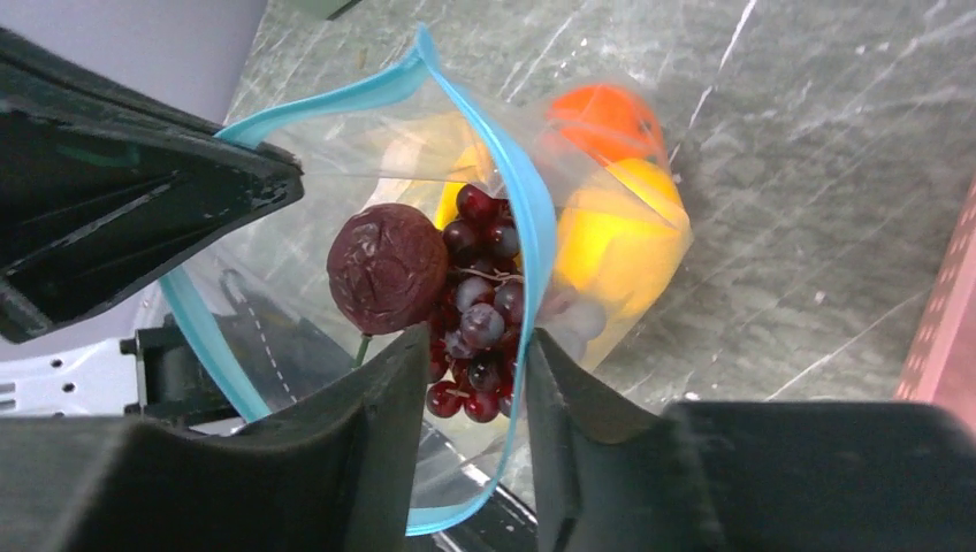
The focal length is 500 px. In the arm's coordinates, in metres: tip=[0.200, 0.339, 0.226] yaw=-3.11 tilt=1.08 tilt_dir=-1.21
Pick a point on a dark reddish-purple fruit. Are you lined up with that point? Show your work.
Dark reddish-purple fruit: pixel (482, 322)
Going straight down, the gripper lands at: (655, 334)
Offset right in the picture: about -0.021 m
Offset up in the picture: about 0.005 m
Picture right, in the arm's axes = (cos(yaw), sin(yaw)) = (cos(-3.11), sin(-3.11)) = (-1.000, -0.032)
Picture up, in the arm's axes = (-sin(yaw), cos(yaw)) = (0.032, -1.000)
Move = offset right * picture right + offset up * picture up = -0.021 * (-1.000, -0.032) + 0.005 * (0.032, -1.000) = (0.021, -0.004) m
Target = tip + move = (0.200, 0.339) + (0.021, -0.004) = (0.221, 0.335) m
Distance to move = sqrt(0.021^2 + (-0.004)^2) = 0.021 m
Lined up (within 0.02 m)? 0.021 >= 0.02, so no
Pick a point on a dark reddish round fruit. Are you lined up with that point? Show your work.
Dark reddish round fruit: pixel (388, 253)
Going straight down, the gripper lands at: (655, 334)
Offset right in the picture: about -0.048 m
Offset up in the picture: about 0.031 m
Picture right, in the arm's axes = (cos(yaw), sin(yaw)) = (cos(-3.11), sin(-3.11)) = (-1.000, -0.032)
Picture up, in the arm's axes = (-sin(yaw), cos(yaw)) = (0.032, -1.000)
Move = offset right * picture right + offset up * picture up = -0.048 * (-1.000, -0.032) + 0.031 * (0.032, -1.000) = (0.049, -0.029) m
Target = tip + move = (0.200, 0.339) + (0.049, -0.029) = (0.249, 0.310) m
Distance to move = sqrt(0.049^2 + (-0.029)^2) = 0.057 m
Lined up (within 0.02 m)? 0.057 >= 0.02, so no
